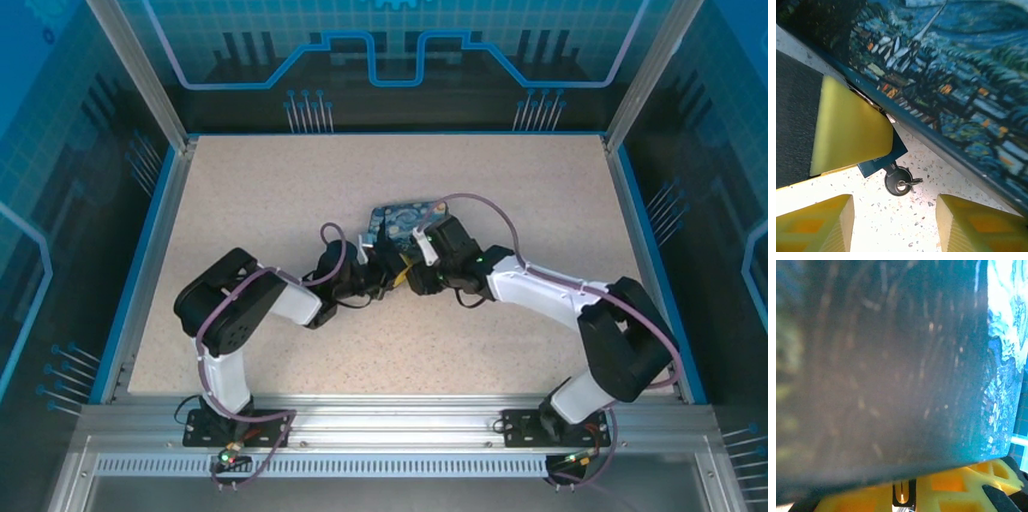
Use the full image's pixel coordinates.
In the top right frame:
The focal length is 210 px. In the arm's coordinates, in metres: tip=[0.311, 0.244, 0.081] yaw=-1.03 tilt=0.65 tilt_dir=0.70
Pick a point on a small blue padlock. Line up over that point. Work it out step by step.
Small blue padlock: at (881, 159)
Spot straight below the gripper: (905, 188)
Gap right in the picture ~ -0.006 m
Gap up in the picture ~ 0.020 m
Picture right, in the arm's axes = (cos(yaw), sin(yaw)) = (cos(-1.03), sin(-1.03)) = (0.515, -0.857)
Picture up, in the arm's axes = (-sin(yaw), cos(yaw)) = (0.857, 0.515)
Move = gap right * picture right + gap up * picture up = -0.006 * (0.515, -0.857) + 0.020 * (0.857, 0.515) = (0.014, 0.015) m
Goal = tip + move = (0.311, 0.244) + (0.014, 0.015) = (0.325, 0.259) m
Distance to move = sqrt(0.014**2 + 0.015**2) = 0.021 m
Lined up already (within 0.02 m)? 0.021 >= 0.02, so no
